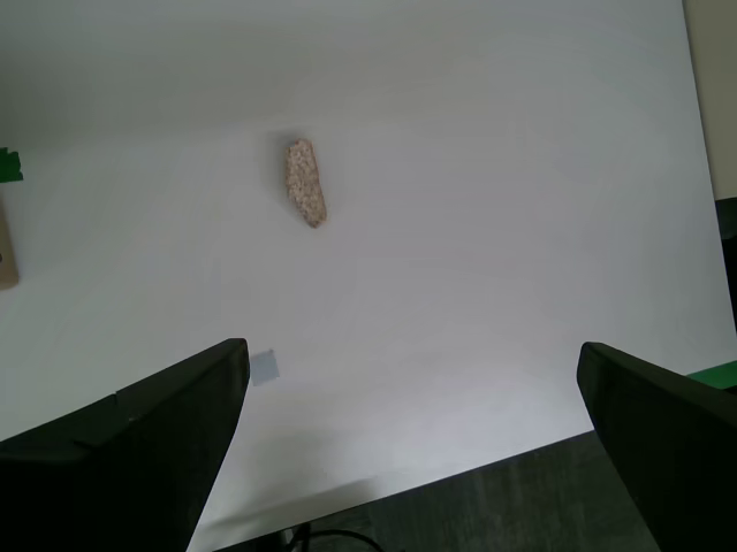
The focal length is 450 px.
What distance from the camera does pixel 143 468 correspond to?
0.220ft

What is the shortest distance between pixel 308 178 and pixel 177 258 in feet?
0.395

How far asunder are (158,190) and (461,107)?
27.1 centimetres

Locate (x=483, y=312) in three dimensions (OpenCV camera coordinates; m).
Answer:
(0.096, 0.029, 0.409)

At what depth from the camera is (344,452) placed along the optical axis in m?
0.383

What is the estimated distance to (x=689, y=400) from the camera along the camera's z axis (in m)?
0.075

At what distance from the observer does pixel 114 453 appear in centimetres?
6.1

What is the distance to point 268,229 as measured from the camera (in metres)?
0.371

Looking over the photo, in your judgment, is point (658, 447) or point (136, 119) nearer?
point (658, 447)

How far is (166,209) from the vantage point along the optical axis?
352 mm

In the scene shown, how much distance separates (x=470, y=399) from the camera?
15.89 inches

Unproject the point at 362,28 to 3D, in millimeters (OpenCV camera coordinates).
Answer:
(-14, -222, 392)

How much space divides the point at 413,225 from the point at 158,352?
0.235 m

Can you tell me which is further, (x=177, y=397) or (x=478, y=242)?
(x=478, y=242)

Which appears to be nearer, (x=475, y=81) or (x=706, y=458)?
(x=706, y=458)

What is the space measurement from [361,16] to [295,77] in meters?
0.083

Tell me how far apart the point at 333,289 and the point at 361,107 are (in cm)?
16.1

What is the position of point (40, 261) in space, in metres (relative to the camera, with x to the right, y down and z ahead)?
(-0.250, -0.014, 0.331)

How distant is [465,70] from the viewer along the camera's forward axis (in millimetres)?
414

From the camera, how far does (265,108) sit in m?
0.371

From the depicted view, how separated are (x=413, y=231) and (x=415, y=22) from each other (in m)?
0.190
